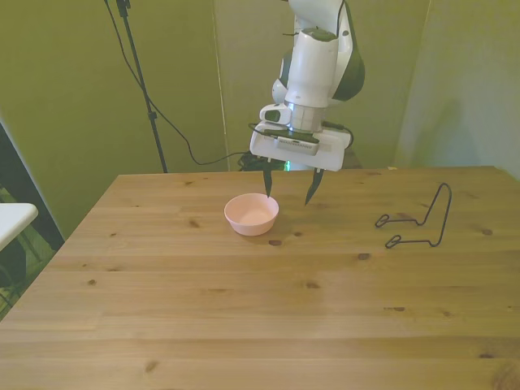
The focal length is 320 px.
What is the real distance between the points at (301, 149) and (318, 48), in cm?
19.2
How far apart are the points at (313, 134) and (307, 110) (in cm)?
5.9
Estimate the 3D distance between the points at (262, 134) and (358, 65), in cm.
24.2
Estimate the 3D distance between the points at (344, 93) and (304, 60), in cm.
14.7
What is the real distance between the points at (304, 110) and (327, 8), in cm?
29.6
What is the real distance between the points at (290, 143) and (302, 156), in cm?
3.7
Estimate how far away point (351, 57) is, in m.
0.666
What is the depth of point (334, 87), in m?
0.672
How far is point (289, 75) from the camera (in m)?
0.610
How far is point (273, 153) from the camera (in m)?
0.682
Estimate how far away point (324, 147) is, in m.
0.655
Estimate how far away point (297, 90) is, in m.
0.602
